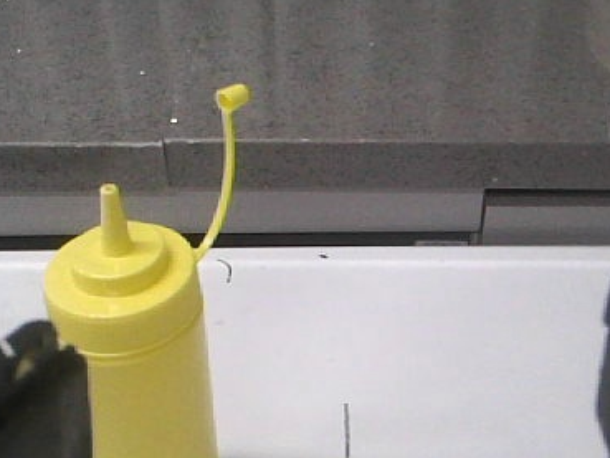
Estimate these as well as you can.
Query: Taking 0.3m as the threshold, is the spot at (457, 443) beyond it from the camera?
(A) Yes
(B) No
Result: (A) Yes
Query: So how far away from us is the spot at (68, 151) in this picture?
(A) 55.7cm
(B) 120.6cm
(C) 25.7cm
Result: (A) 55.7cm
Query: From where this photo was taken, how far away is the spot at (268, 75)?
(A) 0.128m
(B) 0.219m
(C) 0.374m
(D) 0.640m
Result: (D) 0.640m
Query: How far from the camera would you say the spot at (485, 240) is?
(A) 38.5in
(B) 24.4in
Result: (B) 24.4in
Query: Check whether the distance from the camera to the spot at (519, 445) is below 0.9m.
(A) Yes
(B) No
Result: (A) Yes
